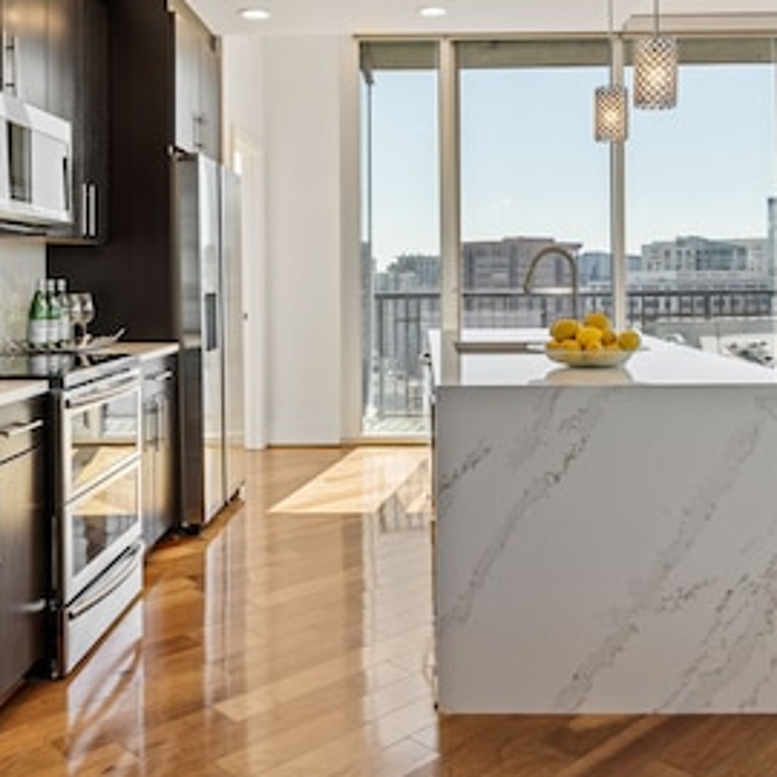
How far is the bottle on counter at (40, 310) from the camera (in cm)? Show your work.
Opposite edges: (44, 280), (42, 349)
Actual size ~ 26.6 cm
Size in the image = sqrt((44 - 42)**2 + (349 - 280)**2) = 69 px
Focal length ~ 950 px
Distance from the camera = focal length * actual size / size in the image = 950 * 26.6 / 69 = 366.2 cm
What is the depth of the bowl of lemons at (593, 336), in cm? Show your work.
Opposite edges: (546, 340), (642, 340)
Actual size ~ 28.2 cm
Size in the image = 642 - 546 = 96 px
Distance from the camera = focal length * actual size / size in the image = 950 * 28.2 / 96 = 279.1 cm
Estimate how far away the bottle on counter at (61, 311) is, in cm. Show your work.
Opposite edges: (56, 278), (65, 344)
Actual size ~ 26.0 cm
Size in the image = sqrt((65 - 56)**2 + (344 - 278)**2) = 67 px
Distance from the camera = focal length * actual size / size in the image = 950 * 26.0 / 67 = 368.7 cm
